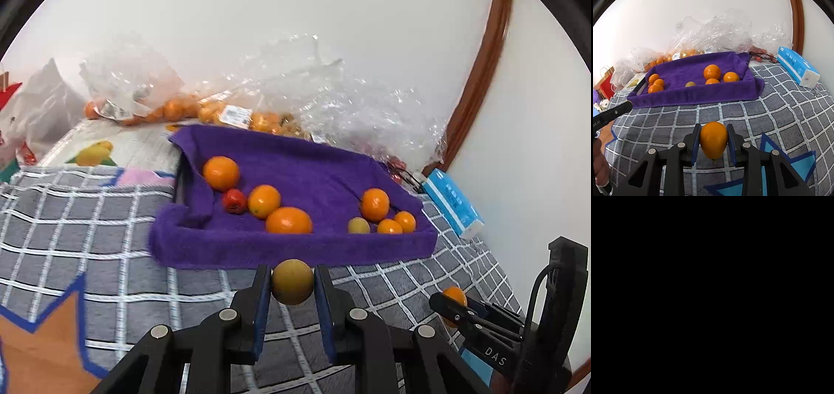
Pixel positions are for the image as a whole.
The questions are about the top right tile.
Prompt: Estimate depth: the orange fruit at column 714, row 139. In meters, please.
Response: 0.090 meters

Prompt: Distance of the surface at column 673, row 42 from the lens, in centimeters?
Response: 40.1 centimeters

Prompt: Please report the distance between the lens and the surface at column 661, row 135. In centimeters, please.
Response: 14.6 centimeters

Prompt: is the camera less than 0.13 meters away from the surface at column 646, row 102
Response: nope

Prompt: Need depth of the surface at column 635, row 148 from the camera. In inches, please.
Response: 4.8 inches

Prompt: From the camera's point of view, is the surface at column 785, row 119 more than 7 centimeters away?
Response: yep

